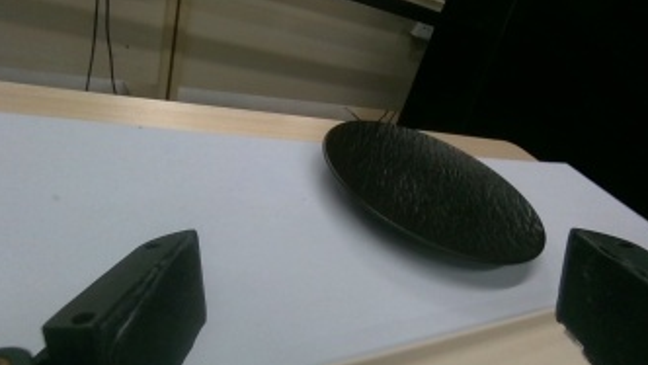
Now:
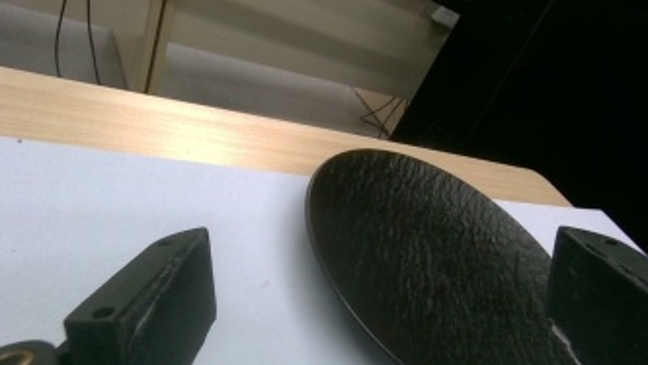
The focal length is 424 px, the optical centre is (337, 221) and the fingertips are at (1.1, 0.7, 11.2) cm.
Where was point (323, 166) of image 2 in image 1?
[329, 133]
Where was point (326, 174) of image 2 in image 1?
[333, 135]
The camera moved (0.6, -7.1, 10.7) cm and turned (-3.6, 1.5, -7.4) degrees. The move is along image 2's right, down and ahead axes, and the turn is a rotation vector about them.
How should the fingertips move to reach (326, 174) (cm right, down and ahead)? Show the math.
Same point in image 1: (333, 135)
Lens distortion: small
Corrected for the turn = (333, 135) rotated by (3.6, -1.5, 7.4) degrees = (335, 106)
Disparity in y = 106 − 174 = -68 px
Pixels from centre = 106 − 221 = -115 px
Depth = (focal length × move down − pixels from centre × move ahead) ÷ disparity = (424 × (-7.1) − (-115) × 10.7) ÷ (-68) = (-3010.4 − (-1230.5)) ÷ (-68) = -1779.9 ÷ (-68) = 26.2 cm
Right of the camera = (x − centre x) × depth ÷ focal length = (326 − 337) × 26.2 ÷ 424 = -0.7 cm
Down from the camera = (y − centre y) × depth ÷ focal length = (174 − 221) × 26.2 ÷ 424 = -2.9 cm
Offset = (right, down, depth) − fingertips = (-0.7, -2.9, 26.2) − (1.1, 0.7, 11.2) = (-1.8, -3.6, 15.0) cm
Between the fingers? no
